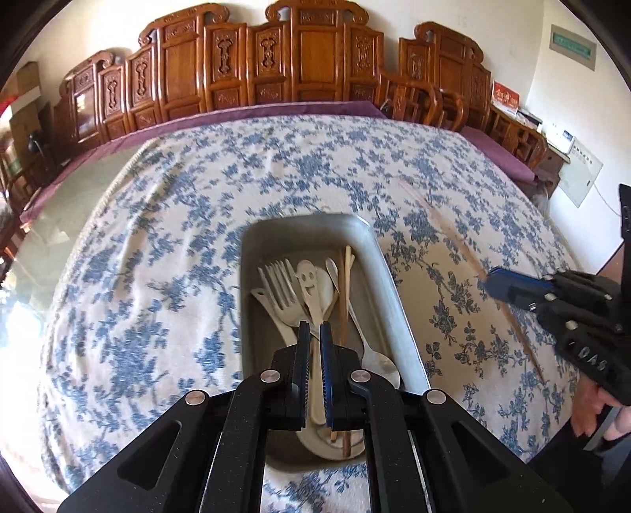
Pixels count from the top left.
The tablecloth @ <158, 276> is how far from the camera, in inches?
Looks like 9.5 in.
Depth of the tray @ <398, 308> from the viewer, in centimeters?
About 17.6 cm from the camera.
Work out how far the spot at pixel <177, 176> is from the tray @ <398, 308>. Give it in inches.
Best guess: 16.7 in.
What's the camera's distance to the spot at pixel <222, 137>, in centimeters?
Approximately 47.0 cm.
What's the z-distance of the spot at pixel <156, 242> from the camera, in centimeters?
Close to 27.4 cm.
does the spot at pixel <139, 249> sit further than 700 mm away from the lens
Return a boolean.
False
